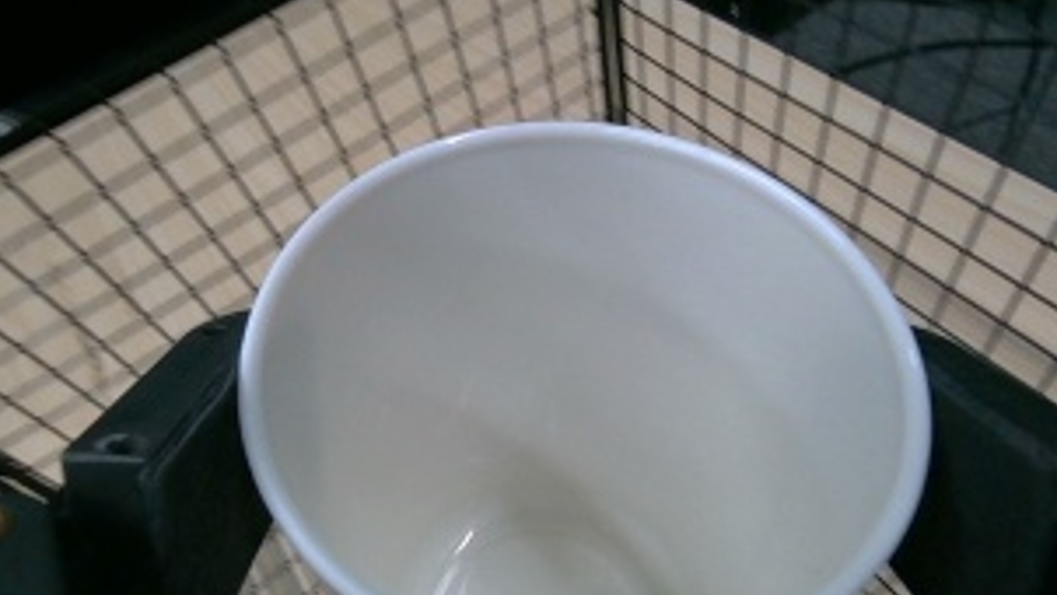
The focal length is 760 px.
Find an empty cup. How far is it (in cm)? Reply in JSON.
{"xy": [582, 404], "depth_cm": 12.4}
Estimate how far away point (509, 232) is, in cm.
9.8
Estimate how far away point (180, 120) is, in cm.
42.1
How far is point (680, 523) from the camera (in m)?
0.123
